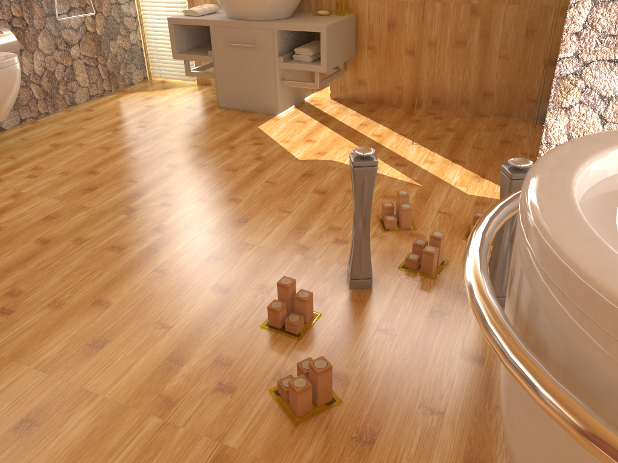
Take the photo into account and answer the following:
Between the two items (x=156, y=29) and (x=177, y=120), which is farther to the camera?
(x=156, y=29)

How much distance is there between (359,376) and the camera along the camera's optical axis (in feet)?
4.75

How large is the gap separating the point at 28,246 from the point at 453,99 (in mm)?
2178

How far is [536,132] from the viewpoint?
85.2 inches

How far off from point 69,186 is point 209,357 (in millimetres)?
1481

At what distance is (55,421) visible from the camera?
1333mm

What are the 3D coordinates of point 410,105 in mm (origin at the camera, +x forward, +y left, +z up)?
(3611, -686, 853)

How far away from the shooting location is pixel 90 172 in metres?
2.72

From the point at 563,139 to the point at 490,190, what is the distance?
41 cm

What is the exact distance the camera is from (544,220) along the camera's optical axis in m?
0.76

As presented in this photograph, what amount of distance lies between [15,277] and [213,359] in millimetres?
879

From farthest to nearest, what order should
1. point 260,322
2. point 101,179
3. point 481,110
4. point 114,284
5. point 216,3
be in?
point 216,3 > point 481,110 > point 101,179 > point 114,284 > point 260,322

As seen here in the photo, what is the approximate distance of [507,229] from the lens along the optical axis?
1578mm

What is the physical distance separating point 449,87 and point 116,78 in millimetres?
2558

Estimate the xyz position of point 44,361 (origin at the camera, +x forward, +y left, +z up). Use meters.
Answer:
(1.52, 0.75, -0.37)

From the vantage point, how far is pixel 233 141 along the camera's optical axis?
10.1ft

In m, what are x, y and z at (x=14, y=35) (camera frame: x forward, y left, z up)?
(3.11, 1.71, 1.14)

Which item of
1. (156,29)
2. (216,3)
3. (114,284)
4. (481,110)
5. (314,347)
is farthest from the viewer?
(156,29)

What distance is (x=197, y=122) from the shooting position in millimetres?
3402

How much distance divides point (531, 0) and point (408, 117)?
94 centimetres

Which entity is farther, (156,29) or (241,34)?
(156,29)

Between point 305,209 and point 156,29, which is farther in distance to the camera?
point 156,29

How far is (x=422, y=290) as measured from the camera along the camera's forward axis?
179 cm
